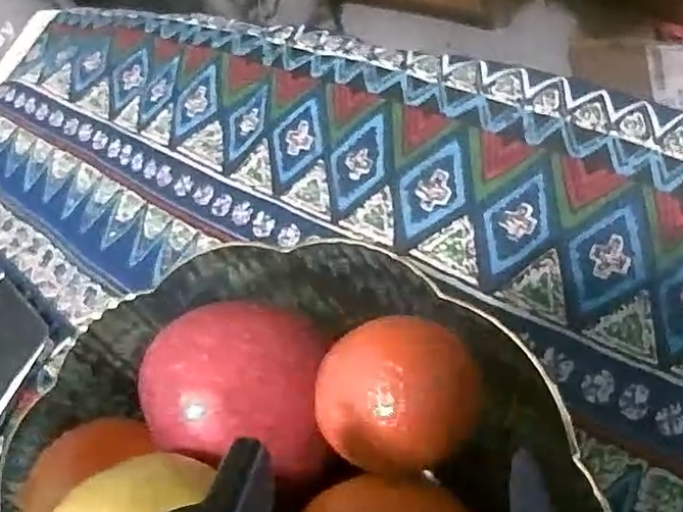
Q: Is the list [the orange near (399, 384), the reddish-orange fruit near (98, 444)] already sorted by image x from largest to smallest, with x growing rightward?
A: Yes.
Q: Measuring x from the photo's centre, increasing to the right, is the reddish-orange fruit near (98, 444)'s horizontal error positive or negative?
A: Negative.
